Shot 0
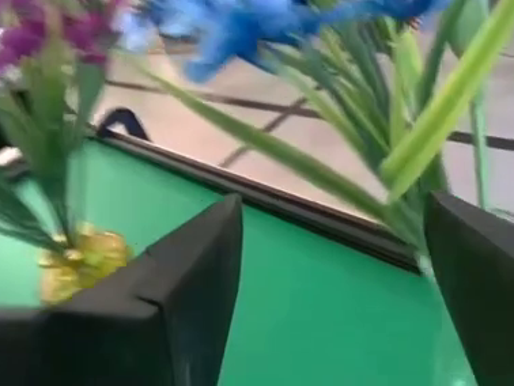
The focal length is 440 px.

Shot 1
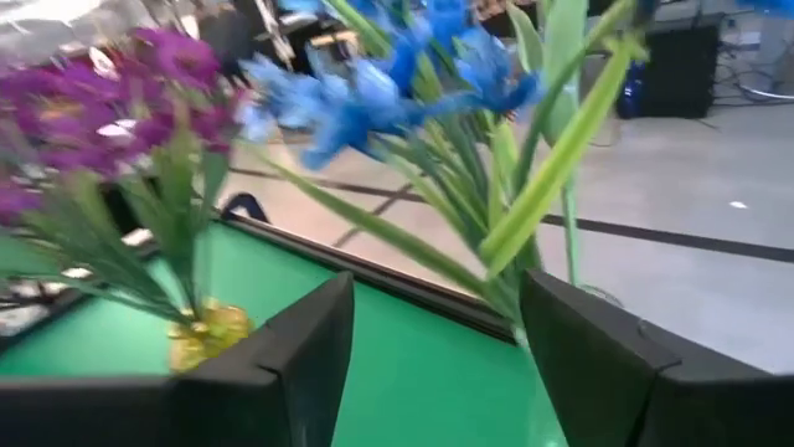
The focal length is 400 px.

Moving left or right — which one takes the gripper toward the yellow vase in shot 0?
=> left
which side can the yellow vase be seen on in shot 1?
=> left
